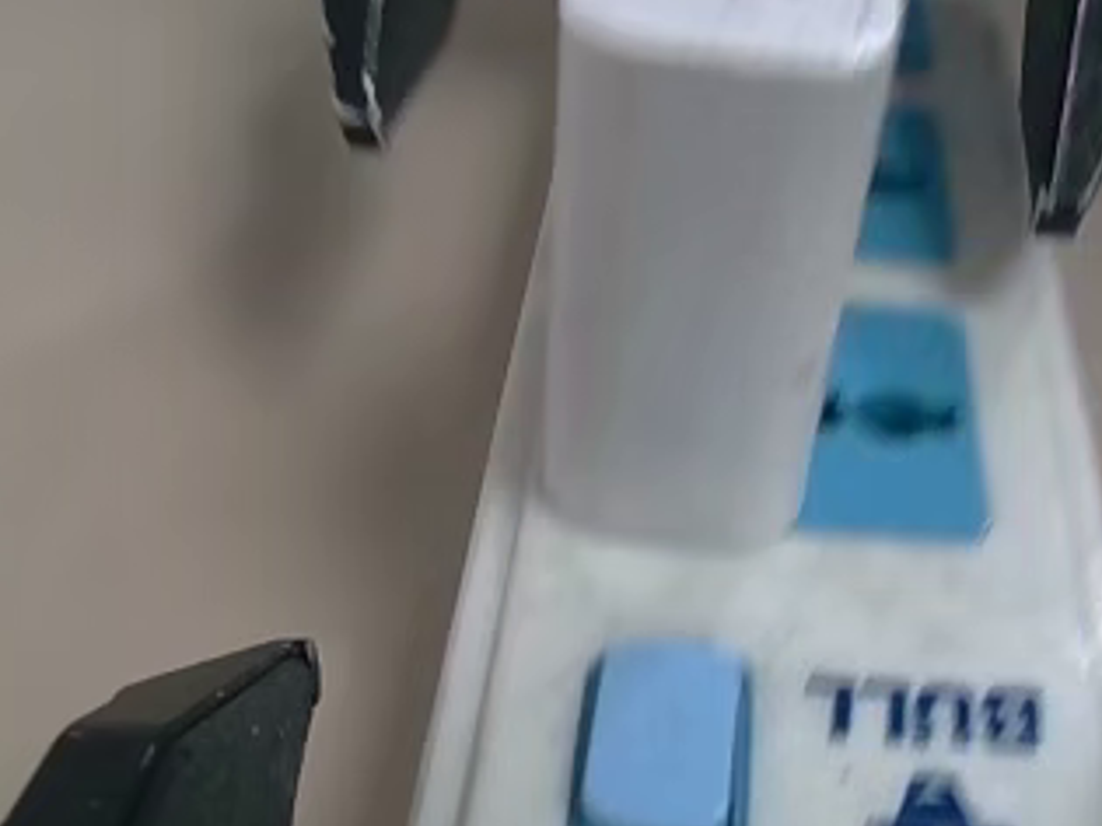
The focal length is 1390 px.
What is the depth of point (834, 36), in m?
0.09
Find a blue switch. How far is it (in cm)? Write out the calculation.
Position in the image: (666, 698)
Edges: (577, 752), (745, 759)
Size in the image = sqrt((745 - 577)^2 + (759 - 752)^2) = 168 px
Physical size ≈ 1.2 cm
Distance = focal length * physical size / size in the image = 1390 * 1.2 / 168 = 9.9 cm
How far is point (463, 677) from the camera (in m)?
0.11
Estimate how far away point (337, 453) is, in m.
0.16
